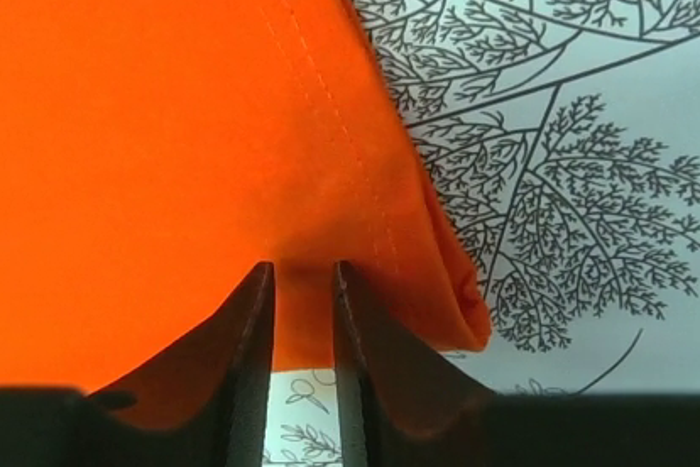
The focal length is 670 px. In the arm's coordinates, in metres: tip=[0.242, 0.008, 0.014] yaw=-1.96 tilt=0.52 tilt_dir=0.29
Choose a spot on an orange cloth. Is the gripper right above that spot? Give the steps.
Orange cloth: pixel (76, 83)
Where the gripper would land: (311, 263)
Gap right in the picture: about -0.056 m
Gap up in the picture: about 0.037 m
Picture right, in the arm's axes = (cos(yaw), sin(yaw)) = (cos(-1.96), sin(-1.96)) = (-0.379, -0.925)
Picture up, in the arm's axes = (-sin(yaw), cos(yaw)) = (0.925, -0.379)
Move = gap right * picture right + gap up * picture up = -0.056 * (-0.379, -0.925) + 0.037 * (0.925, -0.379) = (0.055, 0.038) m
Target = tip + move = (0.242, 0.008) + (0.055, 0.038) = (0.297, 0.046) m
Length of the move = sqrt(0.055^2 + 0.038^2) = 0.067 m
Lined up (within 0.02 m)? 0.067 >= 0.02, so no
